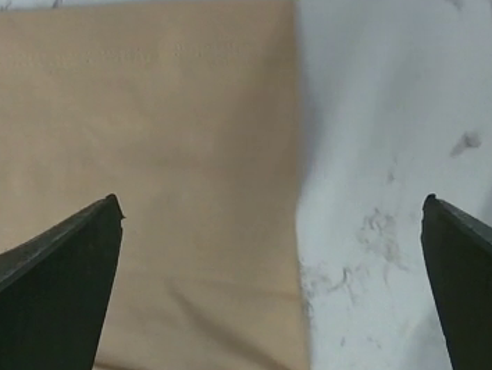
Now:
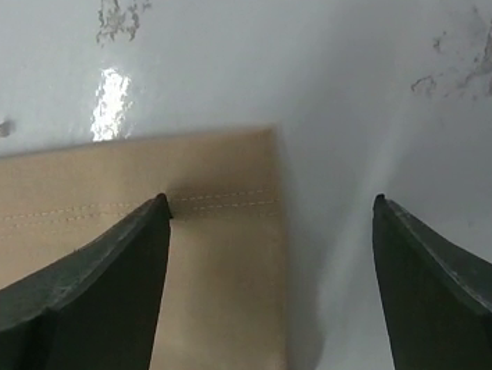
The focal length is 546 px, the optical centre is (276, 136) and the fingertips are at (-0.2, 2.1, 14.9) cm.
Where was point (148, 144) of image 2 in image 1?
[199, 4]
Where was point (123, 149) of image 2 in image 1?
[179, 7]
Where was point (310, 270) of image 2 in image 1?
[311, 109]
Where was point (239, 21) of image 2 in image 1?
out of view
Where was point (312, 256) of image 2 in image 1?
[313, 98]
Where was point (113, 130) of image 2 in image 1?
out of view
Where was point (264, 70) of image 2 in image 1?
out of view
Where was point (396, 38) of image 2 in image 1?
out of view
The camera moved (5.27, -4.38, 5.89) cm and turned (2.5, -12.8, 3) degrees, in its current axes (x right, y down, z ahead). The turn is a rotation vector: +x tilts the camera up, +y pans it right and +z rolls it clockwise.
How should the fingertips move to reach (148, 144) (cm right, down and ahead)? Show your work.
Same point in image 1: (199, 4)
Lens distortion: small
With the camera's turn undone = (199, 4) rotated by (-2.5, 12.8, -3) degrees = (316, 31)
Shift in x = 316 - 148 = 168 px
Pixels from centre = 316 - 276 = 40 px
Depth = (focal length * move right - pixels from centre * move ahead) / shift = (546 * 5.27 - 40 * 5.89) / 168 = (2877.42 - 235.6) / 168 = 2641.82 / 168 = 15.7 cm
Right of the camera = (x - centre x) * depth / focal length = (148 - 276) * 15.7 / 546 = -3.7 cm
Down from the camera = (y - centre y) * depth / focal length = (144 - 136) * 15.7 / 546 = 0.2 cm
Offset = (right, down, depth) - fingertips = (-3.7, 0.2, 15.7) - (-0.2, 2.1, 14.9) = (-3.5, -1.9, 0.8) cm
Between the fingers? no
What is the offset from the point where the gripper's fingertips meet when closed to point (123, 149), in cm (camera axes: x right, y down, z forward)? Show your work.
Same point in image 1: (179, 7)
Lens distortion: small
With the camera's turn undone = (179, 7) rotated by (-2.5, 12.8, -3) degrees = (296, 36)
Shift in x = 296 - 123 = 173 px
Pixels from centre = 296 - 276 = 20 px
Depth = (focal length * move right - pixels from centre * move ahead) / shift = (546 * 5.27 - 20 * 5.89) / 173 = (2877.42 - 117.8) / 173 = 2759.62 / 173 = 16.0 cm
Right of the camera = (x - centre x) * depth / focal length = (123 - 276) * 16.0 / 546 = -4.5 cm
Down from the camera = (y - centre y) * depth / focal length = (149 - 136) * 16.0 / 546 = 0.4 cm
Offset = (right, down, depth) - fingertips = (-4.5, 0.4, 16.0) - (-0.2, 2.1, 14.9) = (-4.3, -1.7, 1.1) cm
Between the fingers? no
